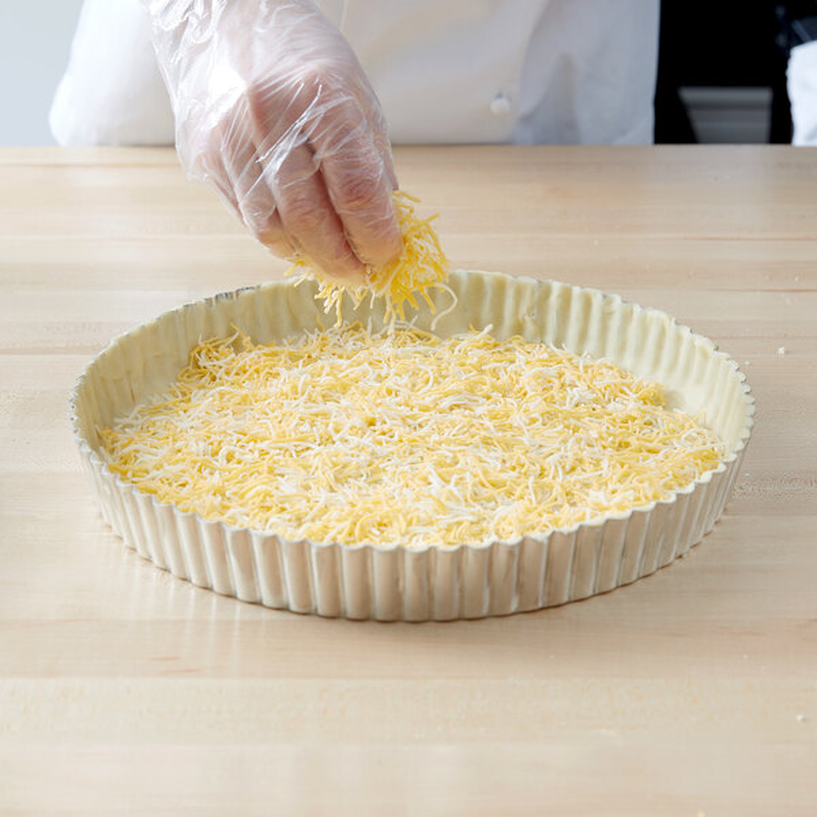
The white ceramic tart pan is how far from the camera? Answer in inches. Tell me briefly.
Around 23.7 inches.

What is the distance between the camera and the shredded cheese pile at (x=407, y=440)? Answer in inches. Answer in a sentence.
The depth is 27.7 inches.

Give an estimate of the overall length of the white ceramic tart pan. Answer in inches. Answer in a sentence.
I'd say 10.0 inches.

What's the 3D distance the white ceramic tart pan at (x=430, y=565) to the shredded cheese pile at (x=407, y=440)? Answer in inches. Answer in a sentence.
I get 4.4 inches.

